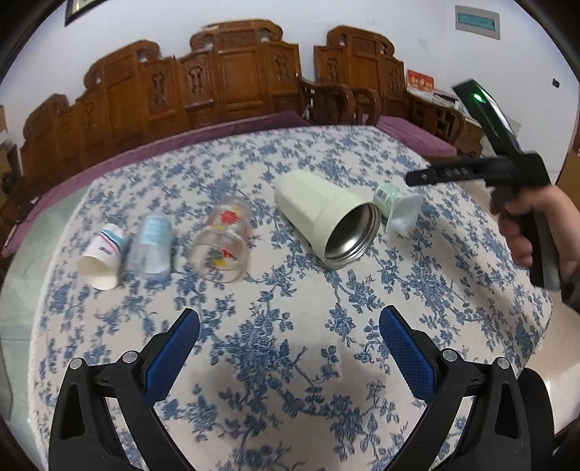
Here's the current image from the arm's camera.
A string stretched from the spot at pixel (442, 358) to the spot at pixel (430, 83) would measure 199.6 centimetres.
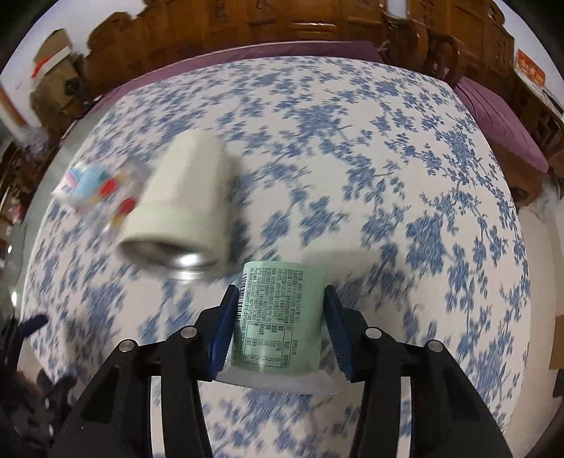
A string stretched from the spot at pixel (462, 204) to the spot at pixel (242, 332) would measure 26.9 centimetres.
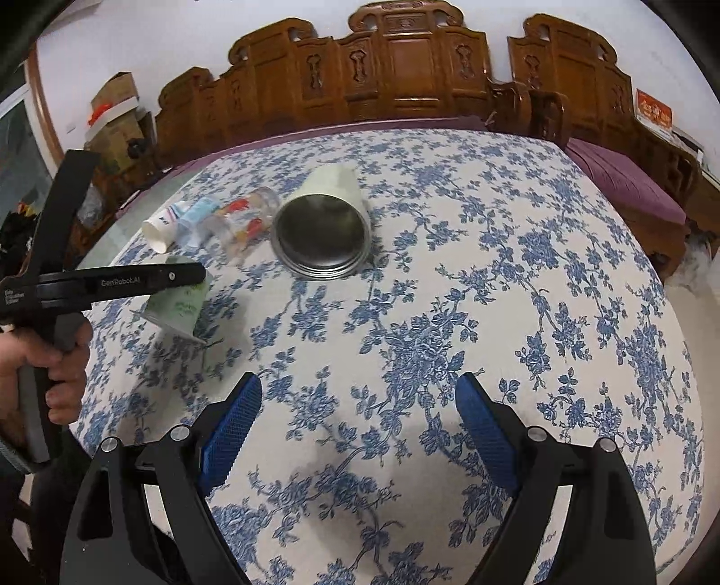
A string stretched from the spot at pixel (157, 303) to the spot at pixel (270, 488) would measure 17.0 centimetres.
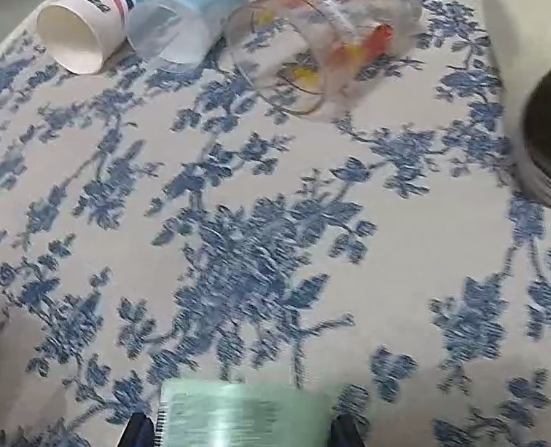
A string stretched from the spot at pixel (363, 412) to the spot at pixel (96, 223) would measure 16.4 centimetres.
